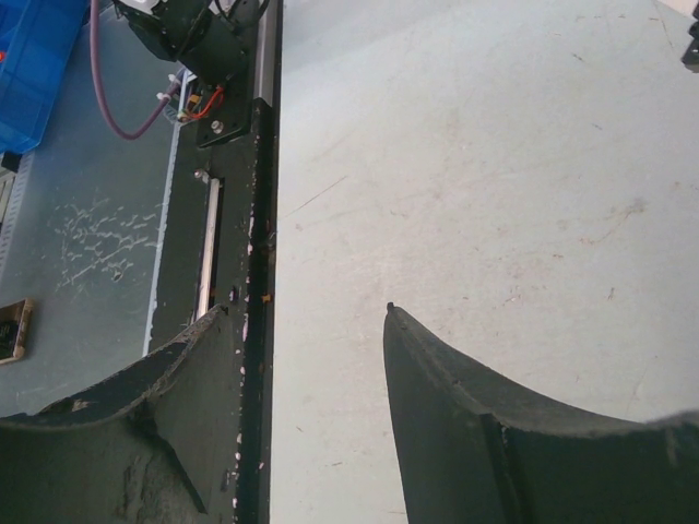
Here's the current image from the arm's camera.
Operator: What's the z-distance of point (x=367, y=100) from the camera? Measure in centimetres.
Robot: ~42.7cm
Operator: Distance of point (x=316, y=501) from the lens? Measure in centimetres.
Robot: ~32.8cm
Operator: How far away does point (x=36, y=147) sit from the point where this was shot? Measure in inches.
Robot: ~28.3in
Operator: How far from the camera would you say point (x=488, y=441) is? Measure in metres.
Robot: ~0.064m
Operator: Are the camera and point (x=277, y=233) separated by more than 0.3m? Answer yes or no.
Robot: Yes
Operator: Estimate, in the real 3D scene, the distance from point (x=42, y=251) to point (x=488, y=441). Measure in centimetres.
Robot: ~70.0cm
